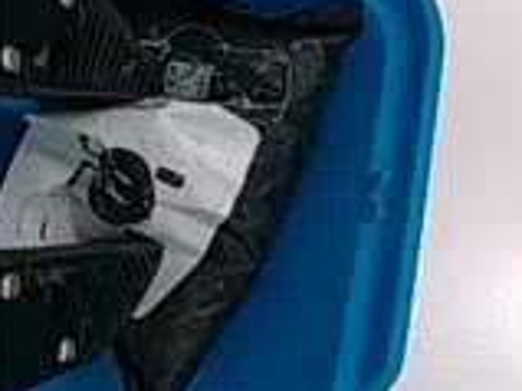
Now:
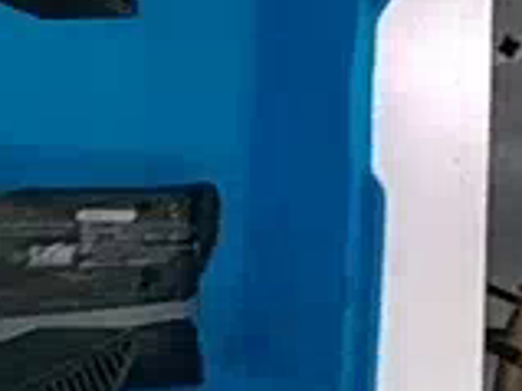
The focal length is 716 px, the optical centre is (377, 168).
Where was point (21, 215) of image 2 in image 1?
out of view
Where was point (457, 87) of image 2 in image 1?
out of view
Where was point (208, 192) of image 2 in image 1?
out of view
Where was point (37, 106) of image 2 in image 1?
out of view
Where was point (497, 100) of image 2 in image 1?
out of view
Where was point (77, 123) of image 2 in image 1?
out of view
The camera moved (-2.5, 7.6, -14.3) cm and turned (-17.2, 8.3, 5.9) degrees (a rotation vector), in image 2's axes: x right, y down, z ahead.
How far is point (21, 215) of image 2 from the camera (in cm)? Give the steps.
In image 1: out of view, so can't triangulate
Depth by eye ≈ 24.9 cm
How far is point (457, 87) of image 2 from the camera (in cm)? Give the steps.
In image 1: out of view, so can't triangulate
Depth by eye ≈ 48.4 cm
